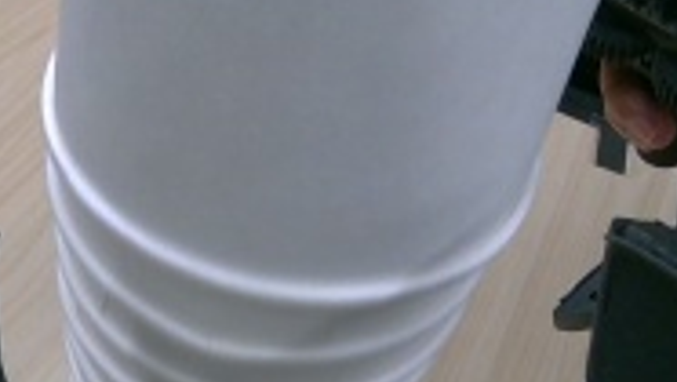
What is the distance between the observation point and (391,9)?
0.09 meters

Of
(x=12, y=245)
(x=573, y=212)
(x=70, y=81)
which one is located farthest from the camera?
(x=573, y=212)

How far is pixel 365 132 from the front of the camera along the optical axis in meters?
0.10

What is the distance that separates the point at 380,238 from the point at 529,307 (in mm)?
398

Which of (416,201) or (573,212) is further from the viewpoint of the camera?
(573,212)

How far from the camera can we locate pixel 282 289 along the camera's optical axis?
11.5 cm

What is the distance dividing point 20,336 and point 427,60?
1.204 feet

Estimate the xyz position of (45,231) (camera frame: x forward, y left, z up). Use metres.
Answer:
(0.448, 0.174, -0.024)

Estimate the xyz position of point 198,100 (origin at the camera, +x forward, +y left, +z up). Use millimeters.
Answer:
(99, 18, 11)

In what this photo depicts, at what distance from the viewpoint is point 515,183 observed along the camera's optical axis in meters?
0.12

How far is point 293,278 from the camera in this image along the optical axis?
11.4 centimetres

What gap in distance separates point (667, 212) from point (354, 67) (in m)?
0.53

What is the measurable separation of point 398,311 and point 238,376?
0.099 feet

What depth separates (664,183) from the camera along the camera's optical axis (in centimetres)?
59.4

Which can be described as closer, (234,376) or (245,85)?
(245,85)

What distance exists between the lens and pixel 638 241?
0.313ft

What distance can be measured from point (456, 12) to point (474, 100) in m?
0.01

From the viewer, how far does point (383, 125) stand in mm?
99

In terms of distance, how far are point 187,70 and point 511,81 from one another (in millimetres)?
40

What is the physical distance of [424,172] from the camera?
0.349 feet

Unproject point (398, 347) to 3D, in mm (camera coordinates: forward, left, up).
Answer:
(134, -9, -26)

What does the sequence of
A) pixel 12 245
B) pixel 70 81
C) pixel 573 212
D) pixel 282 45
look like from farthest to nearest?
pixel 573 212 > pixel 12 245 > pixel 70 81 > pixel 282 45

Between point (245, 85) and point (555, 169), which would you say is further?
point (555, 169)
